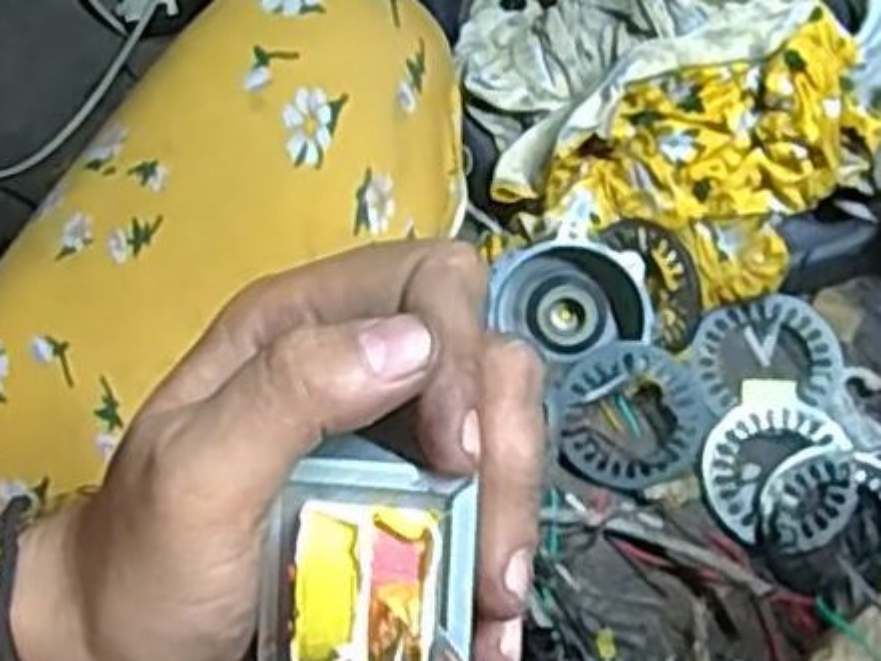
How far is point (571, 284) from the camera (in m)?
0.772
